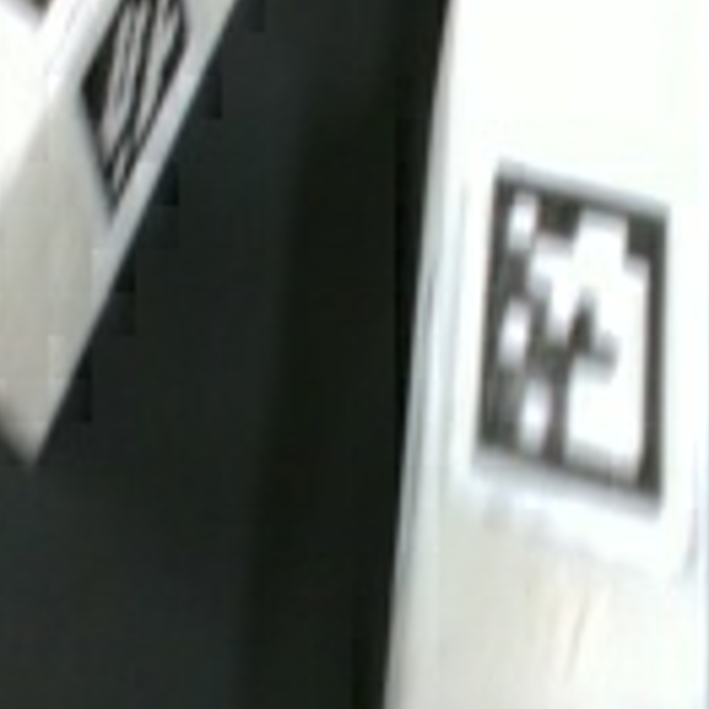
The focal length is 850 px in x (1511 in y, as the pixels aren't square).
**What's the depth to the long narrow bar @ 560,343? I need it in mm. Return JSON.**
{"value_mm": 93}

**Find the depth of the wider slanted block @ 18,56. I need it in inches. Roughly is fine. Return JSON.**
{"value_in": 4}

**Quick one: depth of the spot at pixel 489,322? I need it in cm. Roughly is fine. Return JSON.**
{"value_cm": 9}

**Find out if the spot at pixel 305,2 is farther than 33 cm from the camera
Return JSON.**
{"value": false}

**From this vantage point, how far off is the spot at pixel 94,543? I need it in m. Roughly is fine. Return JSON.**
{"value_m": 0.12}

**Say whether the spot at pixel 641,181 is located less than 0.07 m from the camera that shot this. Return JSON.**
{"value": false}

